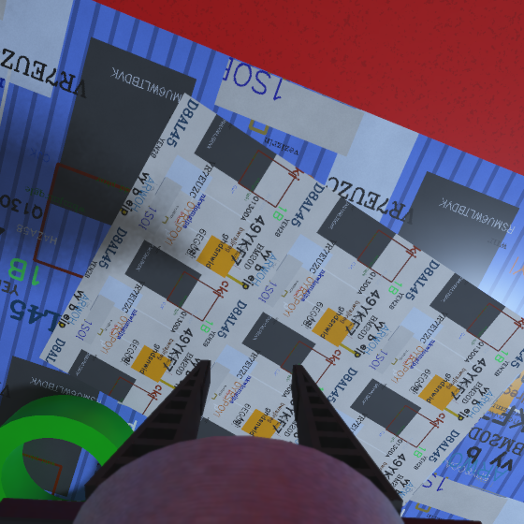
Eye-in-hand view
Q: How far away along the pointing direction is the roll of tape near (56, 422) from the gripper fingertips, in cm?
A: 6.4 cm
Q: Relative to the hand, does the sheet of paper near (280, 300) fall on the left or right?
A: right
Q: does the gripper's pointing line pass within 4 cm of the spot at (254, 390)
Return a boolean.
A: false
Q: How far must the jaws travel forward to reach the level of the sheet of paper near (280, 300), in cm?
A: 9.0 cm
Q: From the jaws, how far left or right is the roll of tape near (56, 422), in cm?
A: 13.5 cm left
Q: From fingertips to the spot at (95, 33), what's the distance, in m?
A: 0.215 m
